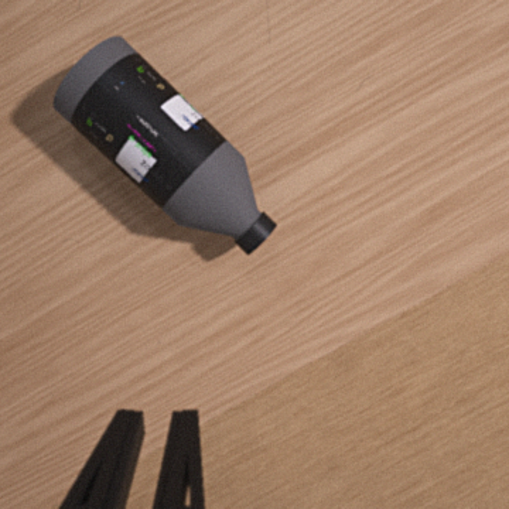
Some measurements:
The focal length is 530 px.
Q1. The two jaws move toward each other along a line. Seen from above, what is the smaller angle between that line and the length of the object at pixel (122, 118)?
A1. Approximately 44 degrees.

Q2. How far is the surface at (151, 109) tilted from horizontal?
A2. Approximately 23 degrees.

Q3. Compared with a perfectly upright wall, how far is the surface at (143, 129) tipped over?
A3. Approximately 90 degrees.

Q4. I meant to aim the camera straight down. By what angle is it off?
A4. Approximately 9 degrees.

